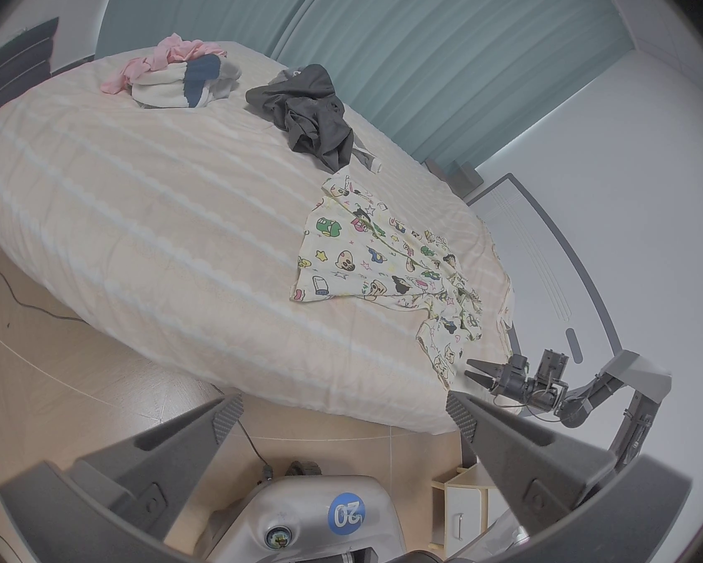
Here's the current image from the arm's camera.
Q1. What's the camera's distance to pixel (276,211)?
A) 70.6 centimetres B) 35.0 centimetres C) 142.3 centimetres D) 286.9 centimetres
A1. B) 35.0 centimetres

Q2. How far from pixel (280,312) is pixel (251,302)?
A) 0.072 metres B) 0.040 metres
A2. B) 0.040 metres

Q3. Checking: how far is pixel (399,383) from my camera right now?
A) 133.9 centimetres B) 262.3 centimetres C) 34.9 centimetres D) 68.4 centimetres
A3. C) 34.9 centimetres

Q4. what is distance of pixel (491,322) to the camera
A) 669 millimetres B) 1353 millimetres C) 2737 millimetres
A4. A) 669 millimetres

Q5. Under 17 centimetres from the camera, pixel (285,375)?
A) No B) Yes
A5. A) No

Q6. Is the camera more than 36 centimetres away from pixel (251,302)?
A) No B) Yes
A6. A) No

